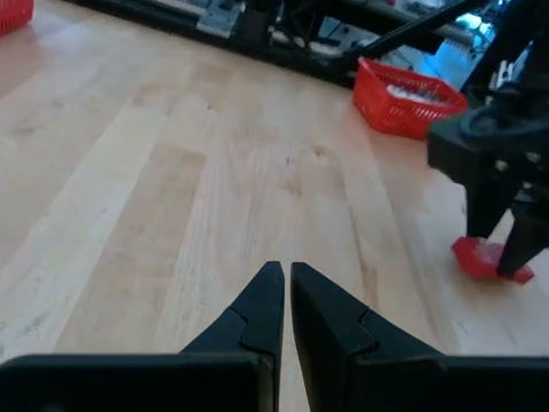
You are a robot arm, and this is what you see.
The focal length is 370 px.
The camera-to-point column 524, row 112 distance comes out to 26 centimetres.
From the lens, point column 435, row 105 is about 48 centimetres away.
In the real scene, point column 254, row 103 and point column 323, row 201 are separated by 17 centimetres, point to point.
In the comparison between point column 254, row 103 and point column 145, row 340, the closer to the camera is point column 145, row 340.
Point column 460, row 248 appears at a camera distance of 34 centimetres.
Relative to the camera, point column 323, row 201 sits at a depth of 35 centimetres.
